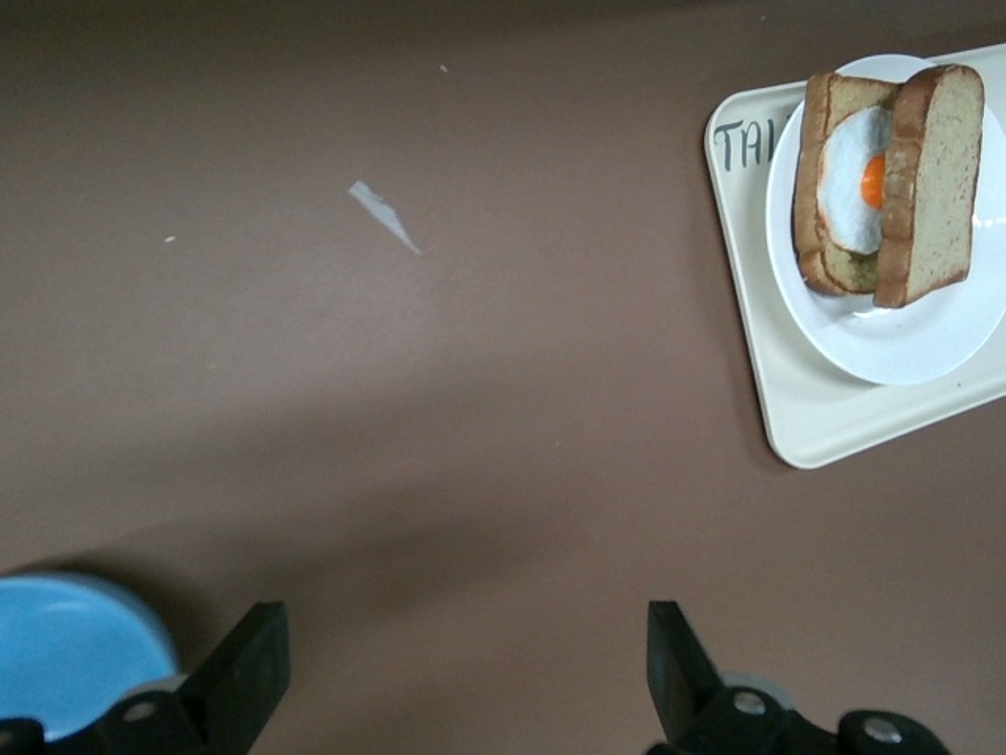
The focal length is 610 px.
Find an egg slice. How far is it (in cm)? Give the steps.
Position in the image: (851, 180)
Endpoints: (845, 247), (859, 111)
Span in the image = √((859 − 845)² + (247 − 111)²) = 137 px
Physical span ≈ 8.4 cm
Distance from the camera = focal length × physical span / span in the image = 610 × 8.4 / 137 = 37.4 cm
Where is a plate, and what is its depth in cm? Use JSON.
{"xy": [914, 345], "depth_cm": 44.1}
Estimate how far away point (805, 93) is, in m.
0.384
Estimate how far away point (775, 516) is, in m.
0.433
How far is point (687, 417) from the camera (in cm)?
41.2
